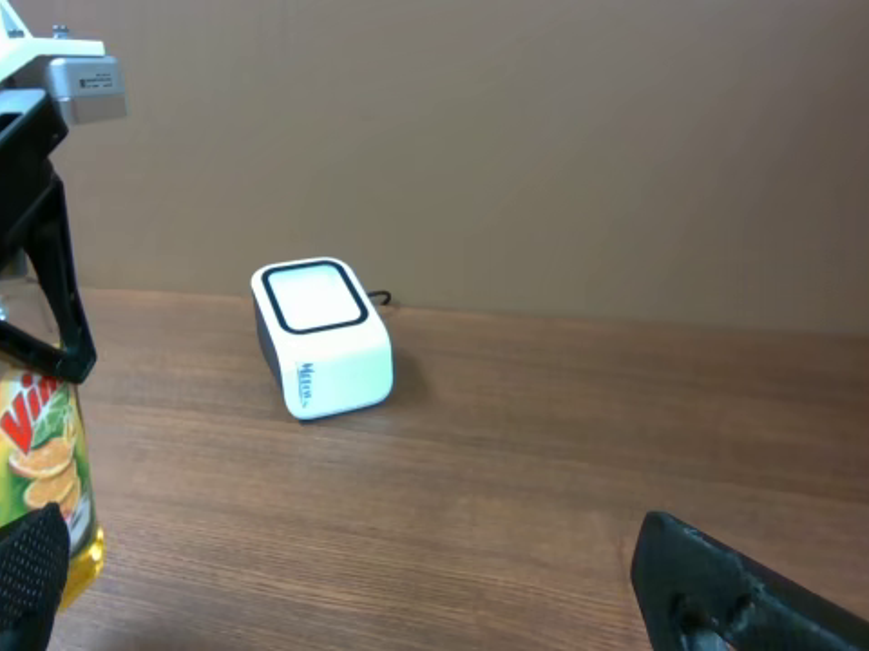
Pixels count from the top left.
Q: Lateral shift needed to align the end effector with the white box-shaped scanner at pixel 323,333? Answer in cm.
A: 2.3 cm left
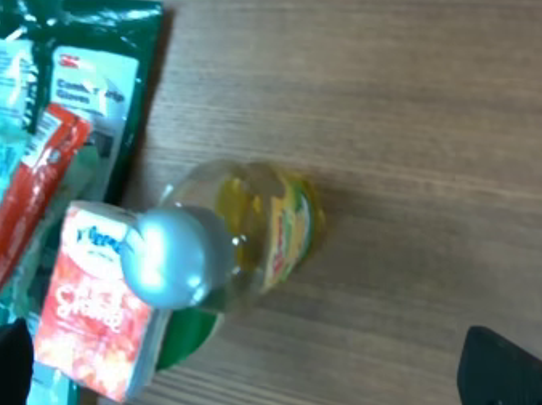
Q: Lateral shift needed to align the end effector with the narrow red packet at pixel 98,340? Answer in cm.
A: 6.3 cm left
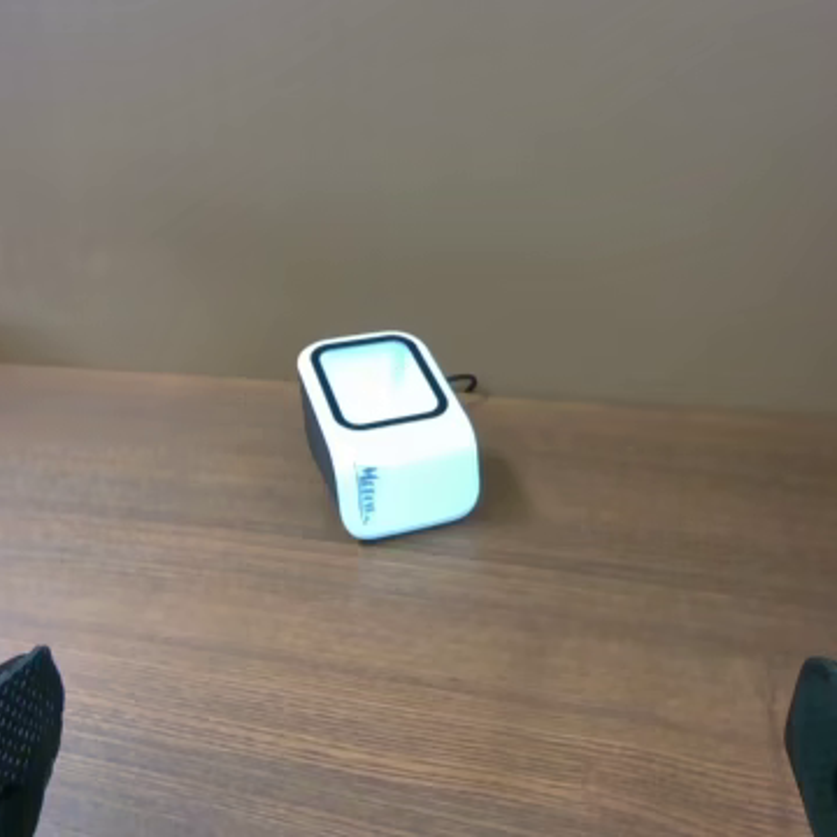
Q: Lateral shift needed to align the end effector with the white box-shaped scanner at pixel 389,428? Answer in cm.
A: 2.3 cm left
